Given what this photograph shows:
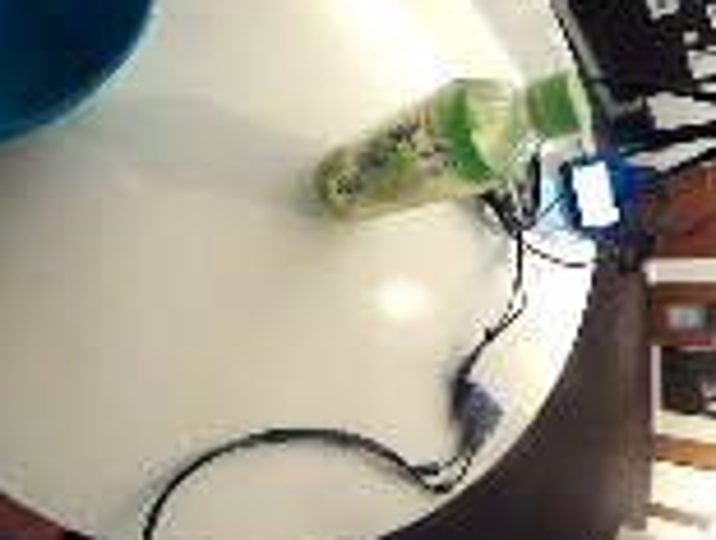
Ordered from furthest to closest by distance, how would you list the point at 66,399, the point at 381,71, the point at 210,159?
the point at 381,71, the point at 210,159, the point at 66,399

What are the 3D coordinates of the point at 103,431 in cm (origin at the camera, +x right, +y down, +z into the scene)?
(-17.4, 10.7, 18.9)

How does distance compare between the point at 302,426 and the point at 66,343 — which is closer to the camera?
the point at 66,343

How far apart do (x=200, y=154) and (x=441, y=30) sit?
0.41m

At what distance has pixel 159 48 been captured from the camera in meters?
0.22

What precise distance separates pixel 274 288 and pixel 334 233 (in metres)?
0.08

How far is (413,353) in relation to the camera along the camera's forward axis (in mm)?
361

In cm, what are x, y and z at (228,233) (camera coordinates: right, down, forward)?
(-9.8, -2.9, 25.7)

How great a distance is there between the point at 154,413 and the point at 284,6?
1.216ft

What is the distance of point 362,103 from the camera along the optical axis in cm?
34.8

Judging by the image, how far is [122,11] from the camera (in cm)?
14.0

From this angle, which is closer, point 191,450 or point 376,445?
point 191,450

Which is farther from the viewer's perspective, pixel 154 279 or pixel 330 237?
pixel 330 237

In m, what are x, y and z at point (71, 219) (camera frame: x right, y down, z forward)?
(-0.188, -0.036, 0.188)

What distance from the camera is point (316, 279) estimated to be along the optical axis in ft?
1.01

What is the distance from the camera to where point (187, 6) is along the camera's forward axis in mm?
231

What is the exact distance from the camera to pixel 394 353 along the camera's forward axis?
34.7 cm

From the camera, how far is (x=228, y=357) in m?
0.25

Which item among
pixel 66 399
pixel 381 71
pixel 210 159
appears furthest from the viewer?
pixel 381 71

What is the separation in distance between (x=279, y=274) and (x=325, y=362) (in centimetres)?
8.9

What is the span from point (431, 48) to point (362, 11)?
0.386ft

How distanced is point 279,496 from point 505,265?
1.344ft

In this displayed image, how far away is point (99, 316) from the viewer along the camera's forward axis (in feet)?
0.64
